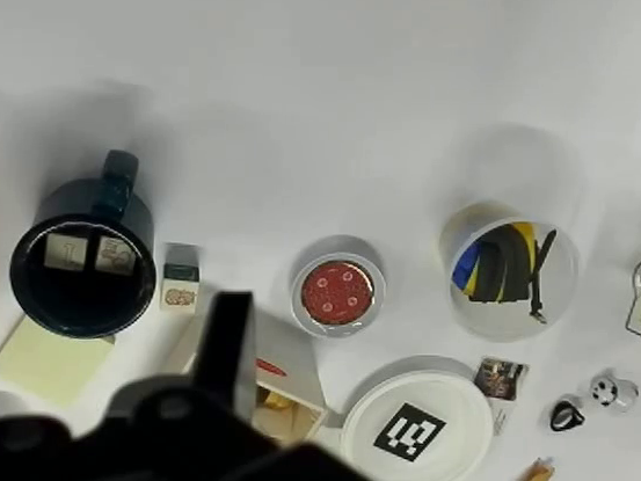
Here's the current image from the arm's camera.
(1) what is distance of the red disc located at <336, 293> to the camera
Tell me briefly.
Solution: Roughly 29.9 inches from the viewpoint.
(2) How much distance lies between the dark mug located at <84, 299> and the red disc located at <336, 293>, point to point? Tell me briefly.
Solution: Best guess: 8.6 inches.
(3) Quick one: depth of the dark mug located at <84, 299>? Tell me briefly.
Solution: Around 26.3 inches.
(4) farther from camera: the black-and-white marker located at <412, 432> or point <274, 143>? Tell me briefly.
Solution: The black-and-white marker located at <412, 432> sits farther back.
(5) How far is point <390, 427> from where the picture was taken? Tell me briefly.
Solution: Depth: 32.9 inches.
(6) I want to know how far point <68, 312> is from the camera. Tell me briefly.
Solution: The camera is 25.5 inches from point <68, 312>.
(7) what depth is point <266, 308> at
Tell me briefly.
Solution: Maybe 30.1 inches.
